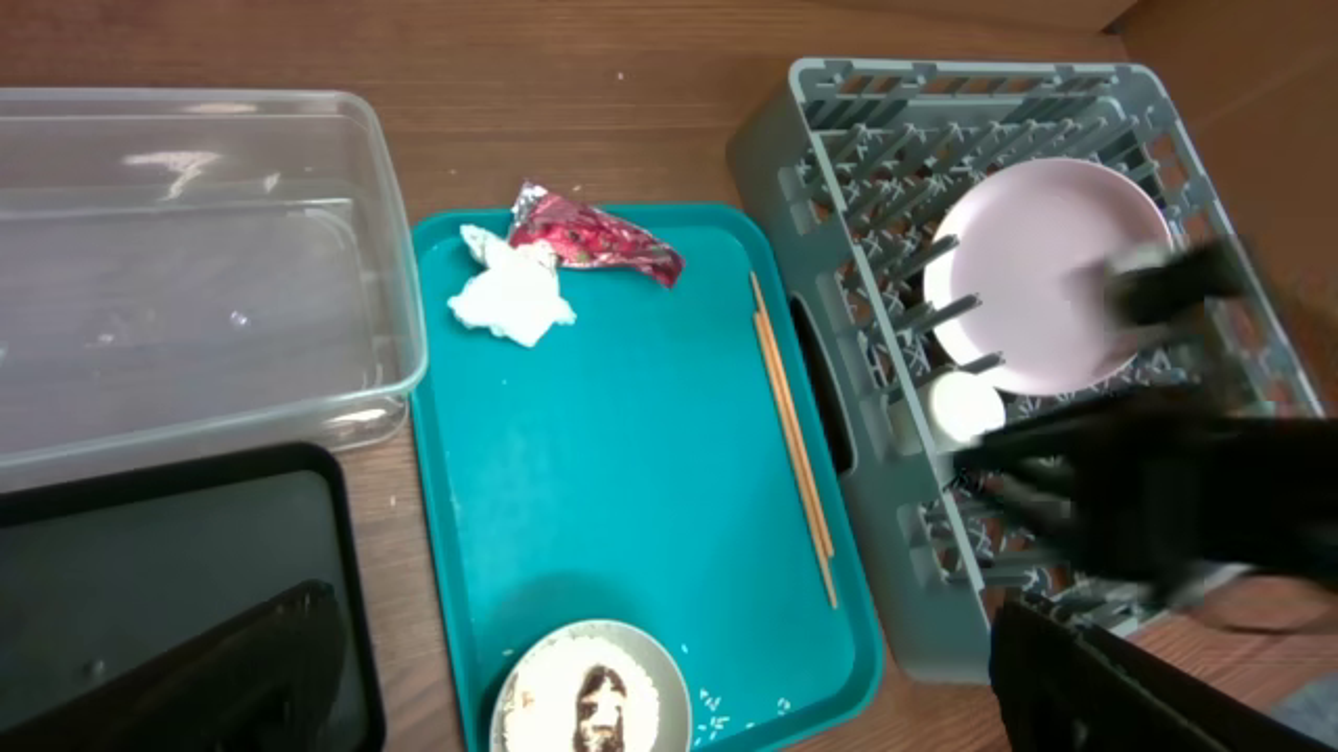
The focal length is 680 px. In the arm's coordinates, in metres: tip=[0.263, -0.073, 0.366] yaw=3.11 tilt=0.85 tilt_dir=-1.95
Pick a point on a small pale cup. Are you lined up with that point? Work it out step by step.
Small pale cup: pixel (966, 402)
Spot straight below the gripper: (450, 609)
Error right in the picture ≈ 0.326 m
Error up in the picture ≈ 0.143 m
Picture right, in the arm's axes = (cos(yaw), sin(yaw)) = (cos(3.11), sin(3.11)) = (-1.000, 0.032)
Picture up, in the arm's axes = (-sin(yaw), cos(yaw)) = (-0.032, -1.000)
Move = error right × picture right + error up × picture up = 0.326 × (-1.000, 0.032) + 0.143 × (-0.032, -1.000) = (-0.331, -0.133) m
Target = tip + move = (0.263, -0.073) + (-0.331, -0.133) = (-0.068, -0.206) m
Distance to move = √((-0.331)² + (-0.133)²) = 0.357 m
Lined up (within 0.02 m)? 0.357 ≥ 0.02, so no
